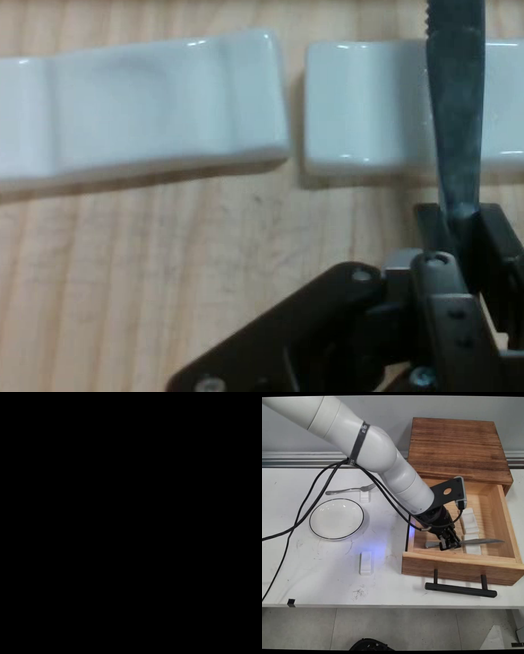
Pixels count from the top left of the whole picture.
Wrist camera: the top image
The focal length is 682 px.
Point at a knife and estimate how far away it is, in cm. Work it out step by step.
Location: (457, 53)
Edge pixels: (426, 36), (484, 36)
Span in pixels = 484 - 426 = 58 px
Actual span ≈ 1.5 cm
Depth = focal length * actual span / span in pixels = 682 * 1.5 / 58 = 17.6 cm
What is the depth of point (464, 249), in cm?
17.0
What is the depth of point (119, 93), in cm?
23.4
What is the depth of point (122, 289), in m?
0.231
